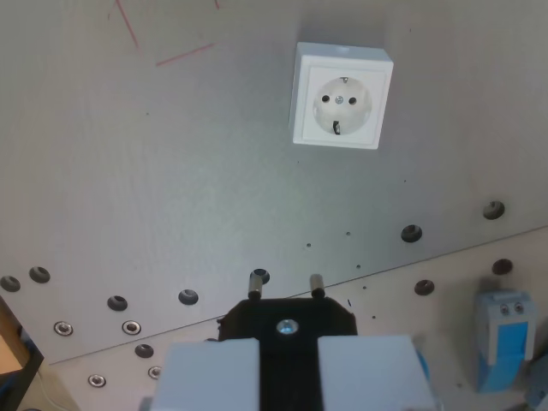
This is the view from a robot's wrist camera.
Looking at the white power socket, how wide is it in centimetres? 6.2
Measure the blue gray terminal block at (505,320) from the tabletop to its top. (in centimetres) 4.0
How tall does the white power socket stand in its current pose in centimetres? 5.4
